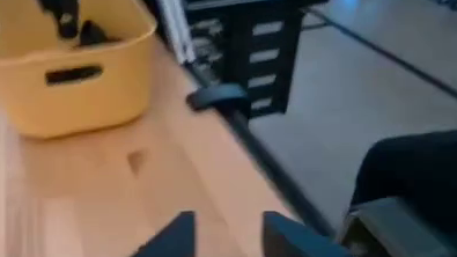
the yellow basket at (64, 67) sideways distance from gripper: Left by 0.107m
the yellow basket at (64, 67) z distance from camera: 0.275m
